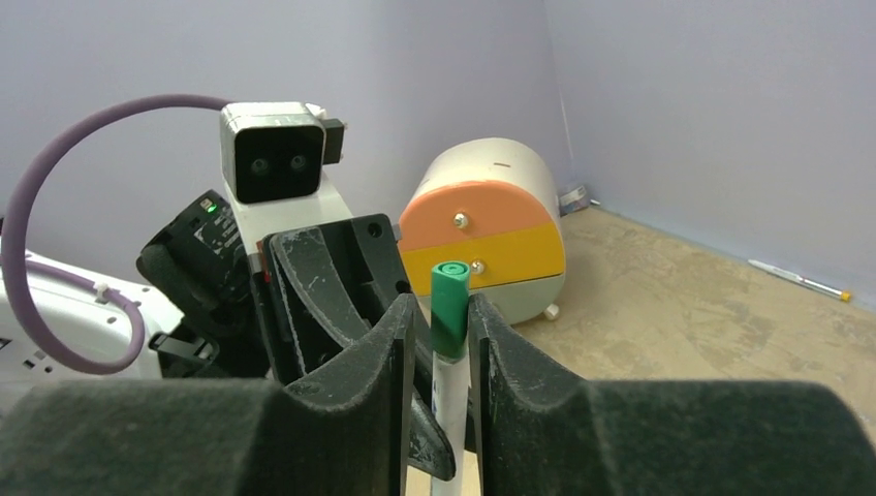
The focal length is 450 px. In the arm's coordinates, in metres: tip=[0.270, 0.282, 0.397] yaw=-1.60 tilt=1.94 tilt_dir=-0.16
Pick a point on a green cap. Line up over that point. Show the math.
Green cap: pixel (448, 304)
Going straight down, the gripper lands: below the picture
Offset right in the picture: about 0.004 m
Offset up in the picture: about -0.012 m (as if seen from straight overhead; perspective puts the point's pixel above the landing spot)
Picture right, in the arm's axes = (cos(yaw), sin(yaw)) = (cos(-1.60), sin(-1.60)) = (-0.029, -1.000)
Picture up, in the arm's axes = (-sin(yaw), cos(yaw)) = (1.000, -0.029)
Move = offset right * picture right + offset up * picture up = 0.004 * (-0.029, -1.000) + (-0.012) * (1.000, -0.029) = (-0.012, -0.004) m
New position = tip + move = (0.270, 0.282) + (-0.012, -0.004) = (0.258, 0.278) m
Length of the move = sqrt((-0.012)^2 + (-0.004)^2) = 0.013 m
Lined up to begin with (within 0.02 m)? 0.013 < 0.02, so yes
